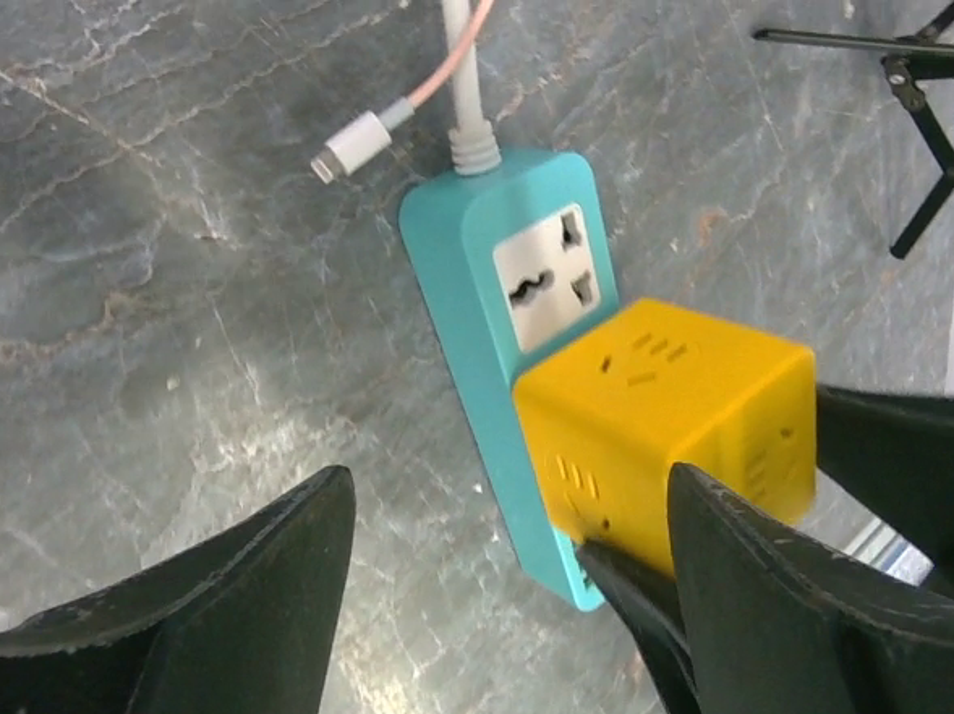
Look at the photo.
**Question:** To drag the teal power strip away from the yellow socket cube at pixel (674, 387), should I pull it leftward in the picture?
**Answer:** yes

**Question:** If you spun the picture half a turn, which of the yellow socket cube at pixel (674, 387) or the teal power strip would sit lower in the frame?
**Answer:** the teal power strip

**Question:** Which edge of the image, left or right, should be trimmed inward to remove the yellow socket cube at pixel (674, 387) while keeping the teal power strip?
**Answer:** right

